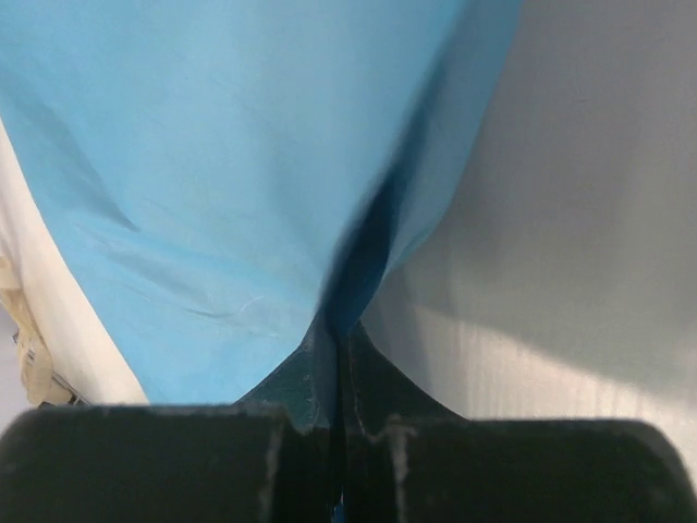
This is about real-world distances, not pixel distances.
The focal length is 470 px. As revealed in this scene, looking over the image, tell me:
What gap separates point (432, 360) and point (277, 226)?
0.224ft

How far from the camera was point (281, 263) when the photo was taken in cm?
16.3

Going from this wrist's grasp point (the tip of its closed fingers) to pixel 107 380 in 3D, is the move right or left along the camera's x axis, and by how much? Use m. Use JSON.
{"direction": "left", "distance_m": 0.228}

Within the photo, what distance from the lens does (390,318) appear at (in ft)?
0.534

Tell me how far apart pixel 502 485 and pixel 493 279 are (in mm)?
105

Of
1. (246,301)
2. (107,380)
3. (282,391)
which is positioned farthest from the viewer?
(107,380)

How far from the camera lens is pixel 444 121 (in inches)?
4.21

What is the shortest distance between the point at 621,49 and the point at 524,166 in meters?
0.030

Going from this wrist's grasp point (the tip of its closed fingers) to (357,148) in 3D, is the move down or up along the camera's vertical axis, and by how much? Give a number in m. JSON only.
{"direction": "up", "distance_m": 0.047}

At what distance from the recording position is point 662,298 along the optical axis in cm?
10.4

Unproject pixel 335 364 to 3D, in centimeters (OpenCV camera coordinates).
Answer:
(-0.3, 2.1, 9.7)

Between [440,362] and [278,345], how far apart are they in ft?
0.205

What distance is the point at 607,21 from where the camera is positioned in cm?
9.2

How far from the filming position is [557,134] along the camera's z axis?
0.105 metres

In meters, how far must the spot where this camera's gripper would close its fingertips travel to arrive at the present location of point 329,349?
0.043

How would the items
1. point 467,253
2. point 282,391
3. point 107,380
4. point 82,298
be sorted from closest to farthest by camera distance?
point 282,391 < point 467,253 < point 82,298 < point 107,380

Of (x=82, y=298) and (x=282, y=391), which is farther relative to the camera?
(x=82, y=298)

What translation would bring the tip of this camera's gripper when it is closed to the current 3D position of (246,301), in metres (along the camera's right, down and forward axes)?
(-0.036, -0.002, 0.033)

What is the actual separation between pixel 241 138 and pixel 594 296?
0.113m

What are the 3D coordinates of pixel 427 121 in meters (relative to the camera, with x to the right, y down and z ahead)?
(0.018, -0.032, 0.109)

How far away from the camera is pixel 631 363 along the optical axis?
0.114m

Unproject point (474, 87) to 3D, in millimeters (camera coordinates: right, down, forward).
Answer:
(28, -38, 103)

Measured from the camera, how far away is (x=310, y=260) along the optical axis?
0.501 ft

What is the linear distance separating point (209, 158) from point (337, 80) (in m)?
0.067

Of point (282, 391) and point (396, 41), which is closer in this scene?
point (282, 391)

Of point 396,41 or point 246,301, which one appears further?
point 246,301

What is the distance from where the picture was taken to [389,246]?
127mm
